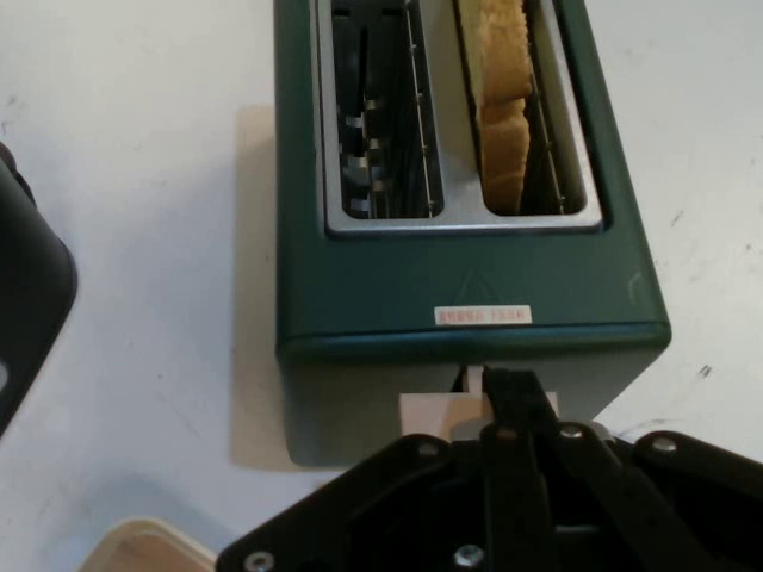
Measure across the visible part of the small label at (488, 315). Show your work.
Physical size ~ 3.0 cm
Edges: (434, 315), (531, 315)
Size in pixels = 531 - 434 = 97 px
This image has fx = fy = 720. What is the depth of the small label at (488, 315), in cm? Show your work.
Depth = focal length * physical size / size in pixels = 720 * 3.0 / 97 = 22.3 cm
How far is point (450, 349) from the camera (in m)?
0.22
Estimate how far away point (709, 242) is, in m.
0.42
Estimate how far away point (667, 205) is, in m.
0.44
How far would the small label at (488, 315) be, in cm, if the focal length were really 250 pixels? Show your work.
Depth = focal length * physical size / size in pixels = 250 * 3.0 / 97 = 7.7 cm
